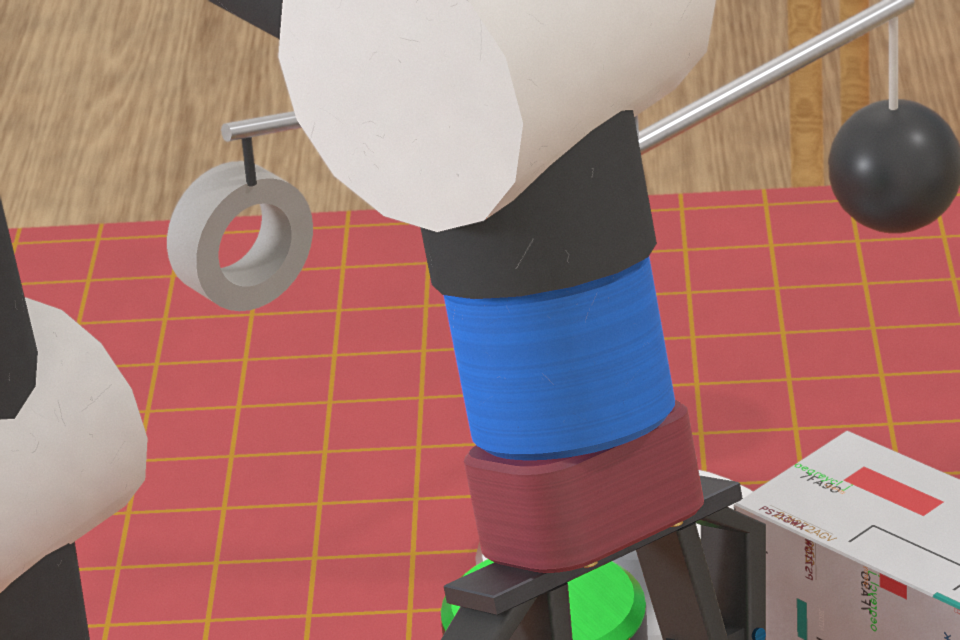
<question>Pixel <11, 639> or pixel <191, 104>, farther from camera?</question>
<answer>pixel <191, 104></answer>
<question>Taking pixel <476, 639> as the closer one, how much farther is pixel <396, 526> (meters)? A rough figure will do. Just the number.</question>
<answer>0.5</answer>
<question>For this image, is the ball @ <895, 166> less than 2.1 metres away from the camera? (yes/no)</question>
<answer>yes</answer>
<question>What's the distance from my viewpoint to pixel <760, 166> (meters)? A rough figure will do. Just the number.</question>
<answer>3.2</answer>
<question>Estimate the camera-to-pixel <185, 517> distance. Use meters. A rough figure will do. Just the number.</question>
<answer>1.4</answer>
